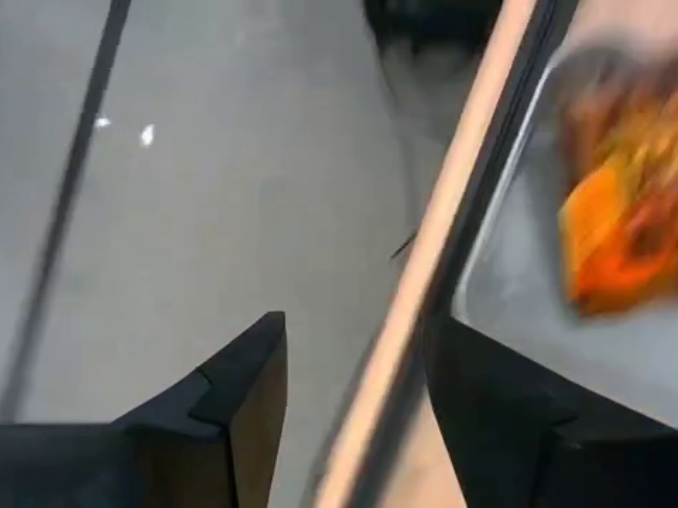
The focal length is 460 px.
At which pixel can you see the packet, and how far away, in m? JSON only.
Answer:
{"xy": [649, 198], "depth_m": 0.216}

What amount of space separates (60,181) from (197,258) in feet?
1.79

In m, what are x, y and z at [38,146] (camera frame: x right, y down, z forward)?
(-0.950, -0.342, 1.385)

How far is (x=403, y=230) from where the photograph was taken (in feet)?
3.61

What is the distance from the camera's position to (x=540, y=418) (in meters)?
0.06

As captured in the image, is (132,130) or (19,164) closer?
(132,130)

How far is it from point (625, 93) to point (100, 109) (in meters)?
1.43

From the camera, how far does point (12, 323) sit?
142.2 centimetres

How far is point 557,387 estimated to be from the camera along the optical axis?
0.230ft

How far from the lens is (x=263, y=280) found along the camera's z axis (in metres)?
1.19

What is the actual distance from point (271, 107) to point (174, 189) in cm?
35.8

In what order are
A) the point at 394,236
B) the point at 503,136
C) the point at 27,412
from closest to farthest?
the point at 503,136
the point at 394,236
the point at 27,412

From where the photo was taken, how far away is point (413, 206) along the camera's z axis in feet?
3.59

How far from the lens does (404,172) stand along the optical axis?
109.6cm

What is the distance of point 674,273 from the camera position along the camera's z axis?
0.22m

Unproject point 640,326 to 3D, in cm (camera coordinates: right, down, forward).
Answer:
(15.5, 3.8, 24.3)

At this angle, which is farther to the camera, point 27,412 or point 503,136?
point 27,412

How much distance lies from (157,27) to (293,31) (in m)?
0.42
